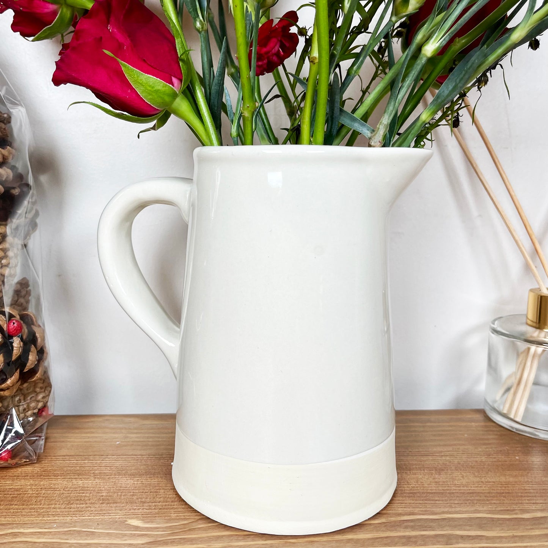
Is the jug handle small enough across to fit a 2 cm opening? Answer yes or no. no
Along the viewing direction, how far away is the white ceramic jug at <276, 328>? [centimetres] Roughly is fine. roughly 41 cm
What is the length of the red carnation at <275, 43> at its widest or tallest, whichever is longer? [centimetres] Roughly is fine. roughly 4 cm
